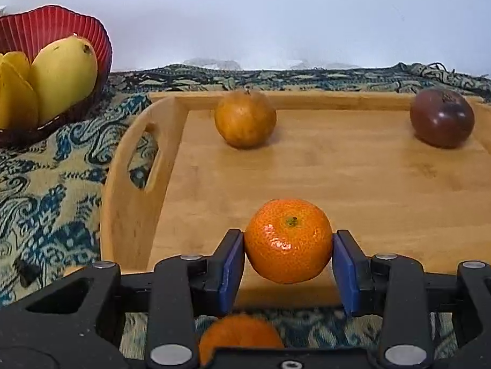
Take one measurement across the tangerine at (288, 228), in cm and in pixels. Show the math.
True size ~ 3.2 cm
Edge pixels: (288, 199), (288, 283)
Size in the image = 283 - 199 = 84 px
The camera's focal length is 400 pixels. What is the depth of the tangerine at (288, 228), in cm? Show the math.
Distance from the camera = focal length * true size / size in the image = 400 * 3.2 / 84 = 15.2 cm
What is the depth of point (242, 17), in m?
0.615
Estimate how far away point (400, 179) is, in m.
0.317
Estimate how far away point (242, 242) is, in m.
0.140
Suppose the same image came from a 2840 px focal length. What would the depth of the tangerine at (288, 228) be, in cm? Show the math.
Distance from the camera = focal length * true size / size in the image = 2840 * 3.2 / 84 = 108.2 cm
